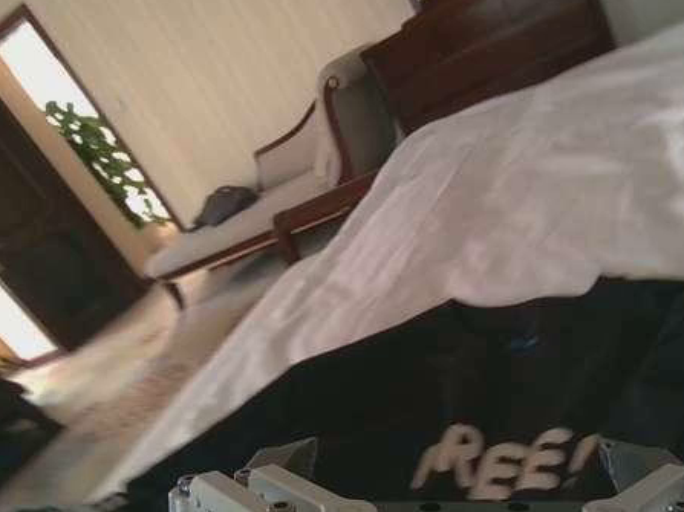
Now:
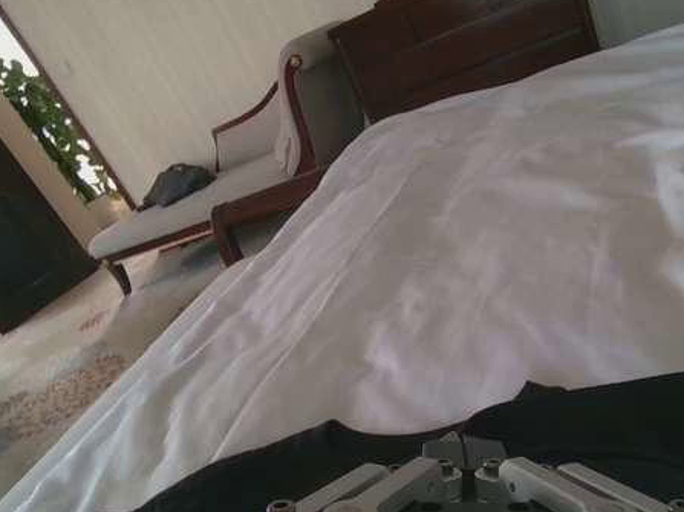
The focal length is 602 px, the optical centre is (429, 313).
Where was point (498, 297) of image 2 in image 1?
[546, 239]
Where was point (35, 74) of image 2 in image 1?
[92, 112]
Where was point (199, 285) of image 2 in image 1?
[254, 293]
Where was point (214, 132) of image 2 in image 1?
[257, 154]
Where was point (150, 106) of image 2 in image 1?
[196, 134]
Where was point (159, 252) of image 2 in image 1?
[210, 270]
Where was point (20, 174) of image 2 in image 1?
[78, 206]
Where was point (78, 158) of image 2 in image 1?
[127, 189]
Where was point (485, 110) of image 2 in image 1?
[518, 109]
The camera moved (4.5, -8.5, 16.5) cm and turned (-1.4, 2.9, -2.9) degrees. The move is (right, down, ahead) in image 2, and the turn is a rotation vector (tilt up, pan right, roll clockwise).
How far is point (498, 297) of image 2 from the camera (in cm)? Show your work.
In image 1: (546, 239)
Lens distortion: small
With the camera's turn undone = (546, 239) rotated by (1.4, -2.9, 2.9) degrees = (519, 230)
Parallax in y = 230 - 297 = -67 px
Pixels from centre = 230 - 313 = -83 px
Depth = (focal length * move down - pixels from centre * move ahead) / parallax = (602 * (-8.5) - (-83) * 16.5) / (-67) = (-5117 - (-1369.5)) / (-67) = -3747.5 / (-67) = 55.9 cm
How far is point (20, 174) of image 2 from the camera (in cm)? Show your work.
In image 1: (78, 206)
Lens distortion: small
With the camera's turn undone = (78, 206) rotated by (1.4, -2.9, 2.9) degrees = (41, 168)
Parallax in x = 41 - 20 = 21 px
Pixels from centre = 41 - 429 = -388 px
Depth = (focal length * move right - pixels from centre * move ahead) / parallax = (602 * 4.5 - (-388) * 16.5) / 21 = (2709 - (-6402)) / 21 = 9111 / 21 = 433.9 cm
